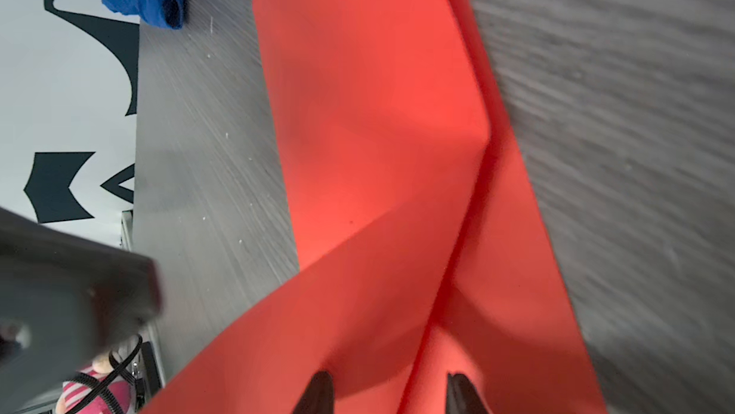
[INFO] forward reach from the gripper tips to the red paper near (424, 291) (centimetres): 1.3
